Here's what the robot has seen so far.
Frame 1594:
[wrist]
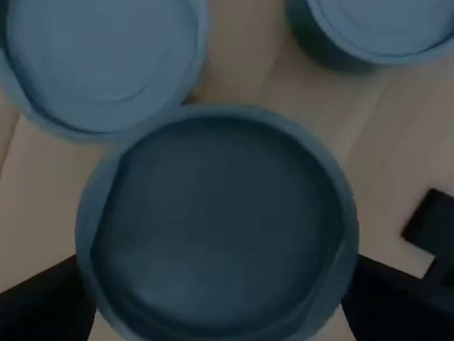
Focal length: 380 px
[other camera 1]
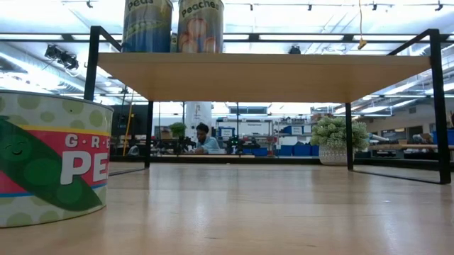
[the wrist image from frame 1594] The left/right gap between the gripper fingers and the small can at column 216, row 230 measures 3 mm left.
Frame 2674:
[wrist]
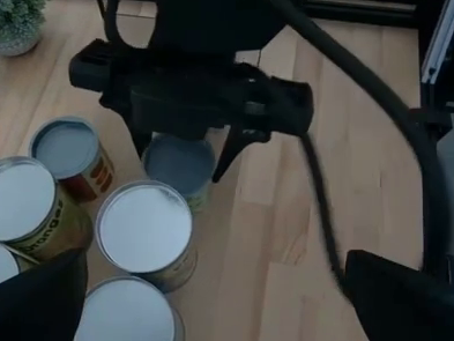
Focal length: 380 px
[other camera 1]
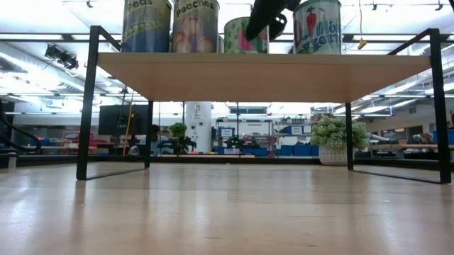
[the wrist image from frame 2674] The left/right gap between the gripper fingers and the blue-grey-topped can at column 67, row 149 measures 122 mm left.
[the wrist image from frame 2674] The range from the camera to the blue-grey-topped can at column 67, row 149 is 339 mm.
